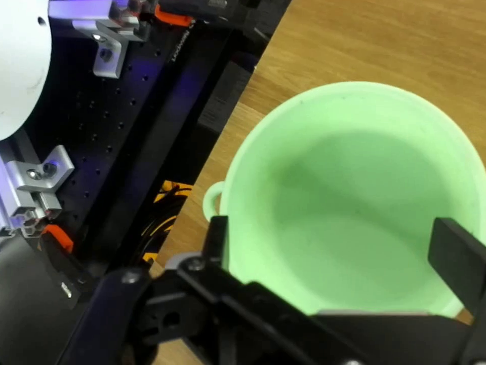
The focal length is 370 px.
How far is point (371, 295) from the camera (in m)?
0.240
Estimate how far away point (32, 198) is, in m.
0.360
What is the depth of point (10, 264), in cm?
42.4
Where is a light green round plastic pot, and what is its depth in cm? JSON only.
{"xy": [357, 165], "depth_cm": 25.4}
